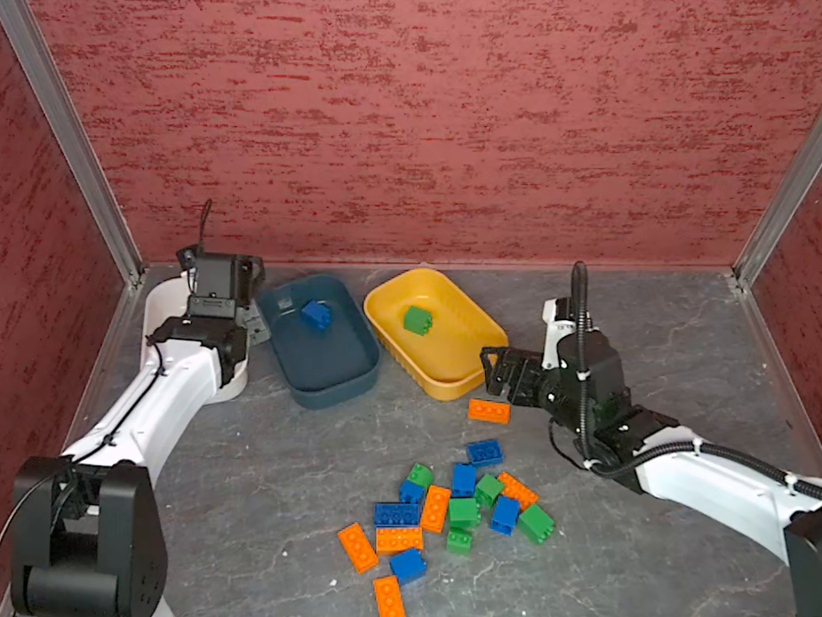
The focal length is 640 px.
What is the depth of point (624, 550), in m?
0.895
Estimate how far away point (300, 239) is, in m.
1.224
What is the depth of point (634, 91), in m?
0.977
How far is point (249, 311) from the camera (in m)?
0.840
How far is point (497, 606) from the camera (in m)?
0.850
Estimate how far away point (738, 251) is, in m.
1.243
